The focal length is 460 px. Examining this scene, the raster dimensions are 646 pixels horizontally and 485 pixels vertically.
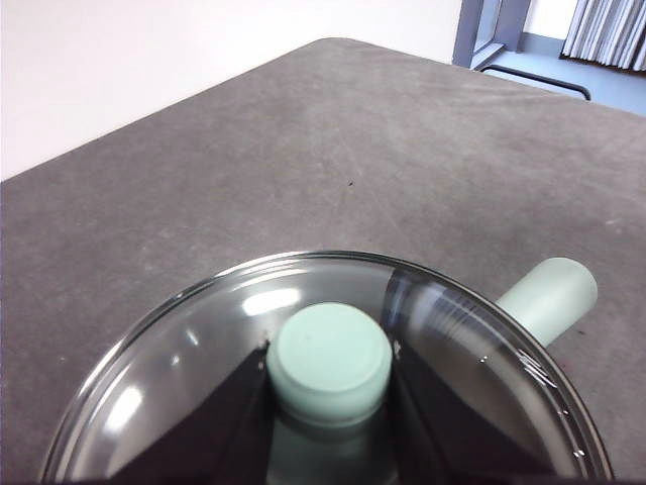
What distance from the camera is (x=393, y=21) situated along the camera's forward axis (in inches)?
39.71

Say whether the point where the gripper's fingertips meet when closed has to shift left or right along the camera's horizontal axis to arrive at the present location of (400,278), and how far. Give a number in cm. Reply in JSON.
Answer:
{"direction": "right", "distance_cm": 2.7}

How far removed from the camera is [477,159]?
53.7 cm

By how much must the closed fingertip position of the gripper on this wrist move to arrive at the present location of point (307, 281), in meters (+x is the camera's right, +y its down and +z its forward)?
(-0.010, -0.014, 0.060)

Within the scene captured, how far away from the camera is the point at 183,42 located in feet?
1.956

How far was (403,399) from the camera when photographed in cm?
9.0

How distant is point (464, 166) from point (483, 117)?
0.130 meters

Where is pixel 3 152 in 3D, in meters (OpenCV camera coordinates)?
(-0.335, -0.093, 0.471)

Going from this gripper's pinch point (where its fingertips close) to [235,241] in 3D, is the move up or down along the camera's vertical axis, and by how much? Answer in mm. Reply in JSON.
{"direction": "up", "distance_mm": 31}

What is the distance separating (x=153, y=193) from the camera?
1.545ft

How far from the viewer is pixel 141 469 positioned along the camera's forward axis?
6.9cm

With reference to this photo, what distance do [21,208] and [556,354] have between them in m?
0.493

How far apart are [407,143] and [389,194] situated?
110 mm

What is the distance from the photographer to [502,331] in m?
0.166

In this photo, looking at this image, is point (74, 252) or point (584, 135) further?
point (584, 135)

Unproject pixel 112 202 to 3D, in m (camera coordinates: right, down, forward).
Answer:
(-0.217, -0.040, 0.459)

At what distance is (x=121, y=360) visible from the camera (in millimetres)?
157

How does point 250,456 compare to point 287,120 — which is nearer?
point 250,456

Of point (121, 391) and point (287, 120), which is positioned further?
point (287, 120)

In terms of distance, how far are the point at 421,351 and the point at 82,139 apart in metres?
0.512

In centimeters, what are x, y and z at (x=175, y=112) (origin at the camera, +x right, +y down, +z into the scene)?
(-20.5, -17.1, 60.5)

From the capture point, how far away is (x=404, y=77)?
2.321 ft

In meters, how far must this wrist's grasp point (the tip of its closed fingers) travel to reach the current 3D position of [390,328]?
0.058

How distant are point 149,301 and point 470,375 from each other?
27.7 centimetres

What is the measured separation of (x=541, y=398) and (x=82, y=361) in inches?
11.74

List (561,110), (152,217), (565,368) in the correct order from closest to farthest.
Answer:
(565,368), (152,217), (561,110)

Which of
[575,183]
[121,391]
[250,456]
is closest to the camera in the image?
[250,456]
